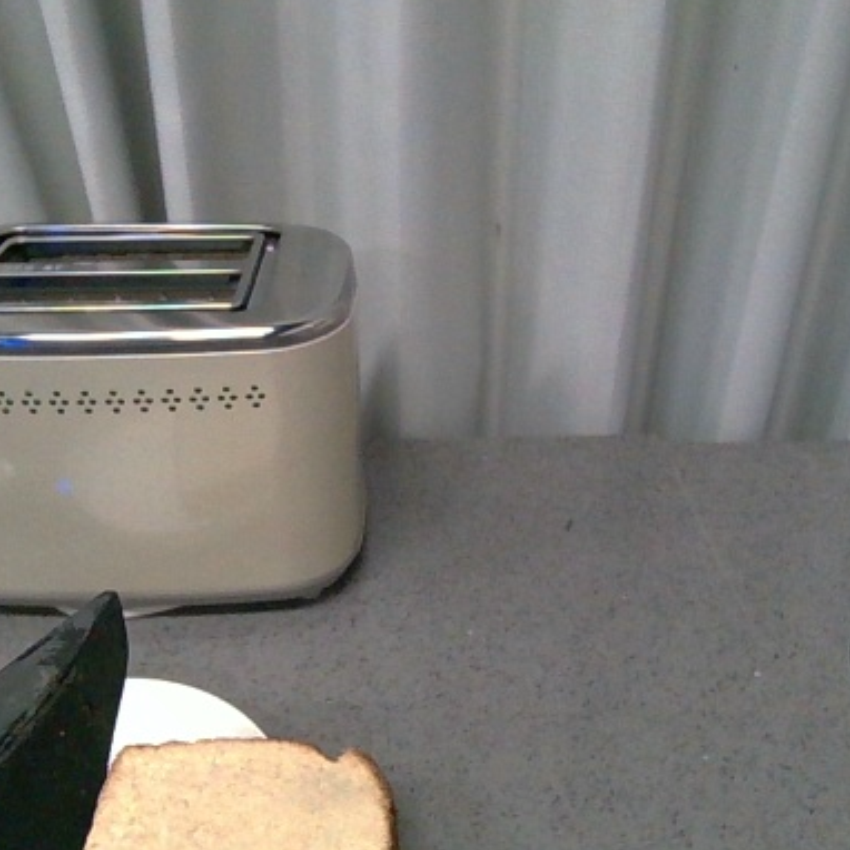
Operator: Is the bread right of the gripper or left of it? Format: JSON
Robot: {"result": "left"}
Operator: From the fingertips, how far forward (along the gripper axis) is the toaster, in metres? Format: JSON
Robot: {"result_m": 0.30}
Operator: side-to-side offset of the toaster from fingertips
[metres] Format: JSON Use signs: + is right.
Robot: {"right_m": -0.14}
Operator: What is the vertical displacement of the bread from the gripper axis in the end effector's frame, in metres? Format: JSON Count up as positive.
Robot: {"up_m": -0.26}
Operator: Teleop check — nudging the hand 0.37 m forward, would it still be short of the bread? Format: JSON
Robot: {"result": false}
